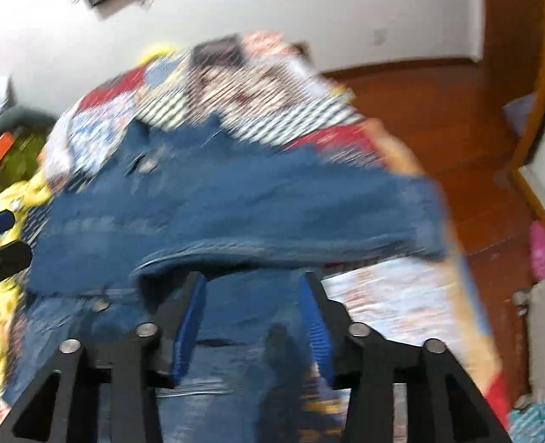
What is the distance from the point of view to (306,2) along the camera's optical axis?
1.006m

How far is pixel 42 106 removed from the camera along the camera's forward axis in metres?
1.112

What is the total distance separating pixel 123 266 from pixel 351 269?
0.806ft

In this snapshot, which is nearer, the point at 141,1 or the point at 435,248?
the point at 435,248

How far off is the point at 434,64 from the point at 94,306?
2.051 meters

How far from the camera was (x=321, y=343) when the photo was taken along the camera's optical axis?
0.080 meters

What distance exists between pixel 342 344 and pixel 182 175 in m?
0.302

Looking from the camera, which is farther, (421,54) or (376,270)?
(421,54)

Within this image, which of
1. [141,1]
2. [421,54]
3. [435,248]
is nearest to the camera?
[435,248]

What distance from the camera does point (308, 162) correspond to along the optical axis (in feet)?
0.906

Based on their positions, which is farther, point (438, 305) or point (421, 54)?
point (421, 54)

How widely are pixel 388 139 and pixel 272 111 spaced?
0.684ft

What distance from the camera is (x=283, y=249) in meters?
0.216

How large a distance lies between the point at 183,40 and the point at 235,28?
0.282 m

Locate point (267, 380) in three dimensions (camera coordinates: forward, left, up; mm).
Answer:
(159, 1, -111)

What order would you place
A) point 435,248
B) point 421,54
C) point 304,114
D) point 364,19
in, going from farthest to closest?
point 421,54 > point 364,19 > point 304,114 > point 435,248

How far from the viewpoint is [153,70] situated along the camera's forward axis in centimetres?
58.2

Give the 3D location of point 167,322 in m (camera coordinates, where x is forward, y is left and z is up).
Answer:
(0.077, 0.034, -0.034)

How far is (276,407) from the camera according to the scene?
14.4 centimetres

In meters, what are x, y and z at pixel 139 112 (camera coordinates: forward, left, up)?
(0.469, 0.276, 0.232)

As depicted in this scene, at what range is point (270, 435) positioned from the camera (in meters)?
0.129

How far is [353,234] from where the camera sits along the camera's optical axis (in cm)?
22.0

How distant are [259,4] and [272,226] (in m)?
1.338
